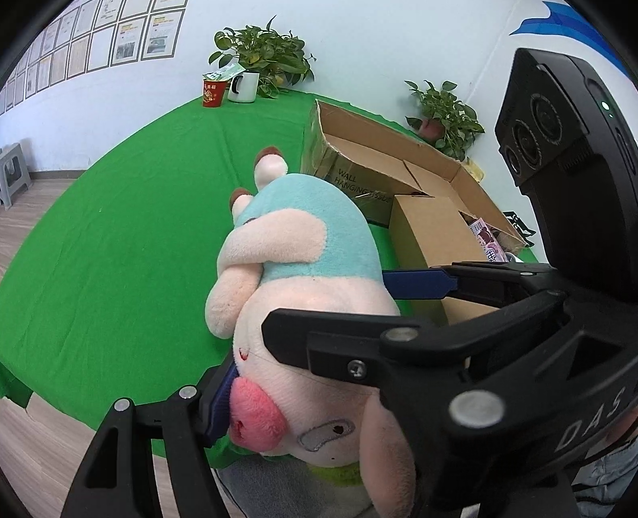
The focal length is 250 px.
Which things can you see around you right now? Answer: I can see a plush pig, cardboard boxes, two leafy plants, a red cup, a white mug, a grey stool and framed papers on the wall.
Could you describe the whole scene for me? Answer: My gripper's jaws are around a pink and teal stuffed toy, beside a surface draped in fabric. Cardboard boxes, leafy plants and a couple of drinking vessels stand further back. Behind them is a pale wall with rows of framed papers and a blue design.
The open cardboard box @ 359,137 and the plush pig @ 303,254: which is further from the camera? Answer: the open cardboard box
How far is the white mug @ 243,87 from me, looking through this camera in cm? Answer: 63.6 centimetres
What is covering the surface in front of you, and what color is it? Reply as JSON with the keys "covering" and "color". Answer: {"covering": "cloth", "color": "green"}
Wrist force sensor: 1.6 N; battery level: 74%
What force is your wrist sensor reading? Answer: My wrist force sensor is reading 1.6 N.
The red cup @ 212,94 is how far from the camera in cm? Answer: 58.3 centimetres
